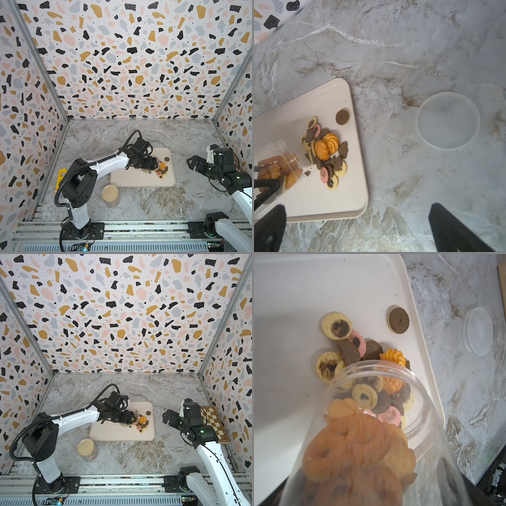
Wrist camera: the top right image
Of the two, the surface at x=370, y=89 and the surface at x=474, y=87, the farther is the surface at x=370, y=89.
From the viewpoint of this photo, the surface at x=406, y=220 is 0.248 m away.
The camera's distance to the surface at x=352, y=116 comes out to 0.304 m.
The surface at x=435, y=26 has a depth from the camera of 0.286 m.
